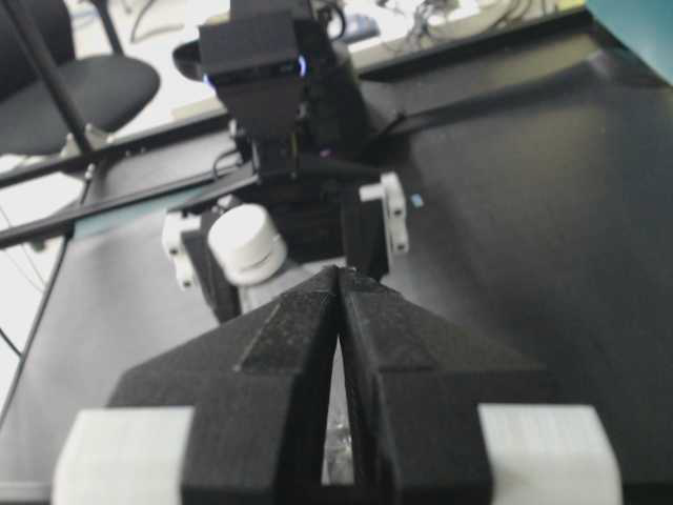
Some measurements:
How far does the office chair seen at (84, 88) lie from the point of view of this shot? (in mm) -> It's about 1772 mm away.
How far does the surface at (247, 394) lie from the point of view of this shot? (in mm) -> It's about 82 mm away.
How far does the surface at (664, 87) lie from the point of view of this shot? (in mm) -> It's about 676 mm away.
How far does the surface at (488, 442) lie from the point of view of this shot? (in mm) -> It's about 76 mm away.
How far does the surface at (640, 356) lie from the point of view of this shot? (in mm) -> It's about 437 mm away.
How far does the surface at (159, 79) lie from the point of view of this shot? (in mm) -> It's about 1777 mm away.
